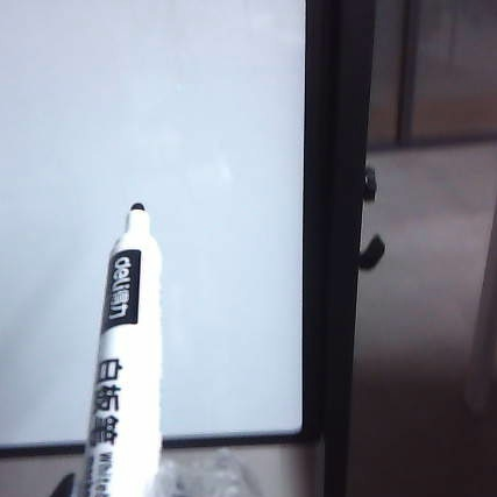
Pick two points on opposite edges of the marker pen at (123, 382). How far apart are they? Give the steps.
Physical span ≈ 1.4 cm
Endpoints: (94, 379), (159, 387)
Span in pixels = √((159 − 94)² + (387 − 379)²) = 65 px
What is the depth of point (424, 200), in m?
2.404
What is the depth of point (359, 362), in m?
1.540
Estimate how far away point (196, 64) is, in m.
0.333
